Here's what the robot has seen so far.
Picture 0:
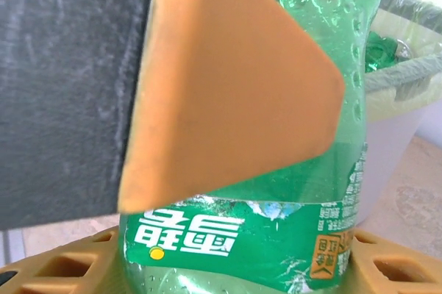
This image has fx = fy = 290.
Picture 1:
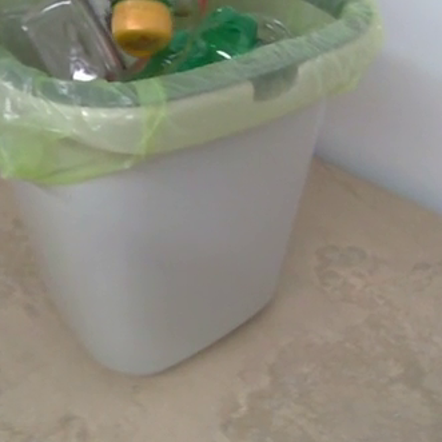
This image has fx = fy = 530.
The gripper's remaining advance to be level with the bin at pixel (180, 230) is 215 millimeters.
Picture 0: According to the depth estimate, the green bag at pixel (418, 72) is 206 millimeters from the camera.
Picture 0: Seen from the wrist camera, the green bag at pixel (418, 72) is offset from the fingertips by 130 millimeters right.
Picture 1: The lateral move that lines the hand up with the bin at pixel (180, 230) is 25 millimeters left.
